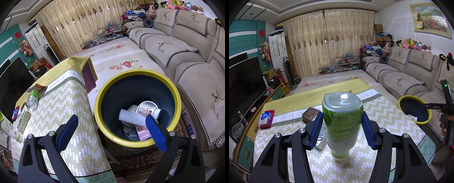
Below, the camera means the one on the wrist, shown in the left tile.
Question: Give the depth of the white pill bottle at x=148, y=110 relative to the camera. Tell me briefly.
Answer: The distance between the lens and the white pill bottle at x=148, y=110 is 294 mm.

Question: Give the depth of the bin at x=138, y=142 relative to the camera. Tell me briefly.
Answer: The distance between the lens and the bin at x=138, y=142 is 147 mm.

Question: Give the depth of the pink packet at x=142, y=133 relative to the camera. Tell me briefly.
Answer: The distance between the lens and the pink packet at x=142, y=133 is 275 mm.

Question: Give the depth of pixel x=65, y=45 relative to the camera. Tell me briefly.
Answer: The distance between the lens and pixel x=65, y=45 is 2216 mm.

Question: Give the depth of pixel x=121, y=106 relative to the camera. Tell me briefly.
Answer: The distance between the lens and pixel x=121, y=106 is 356 mm.

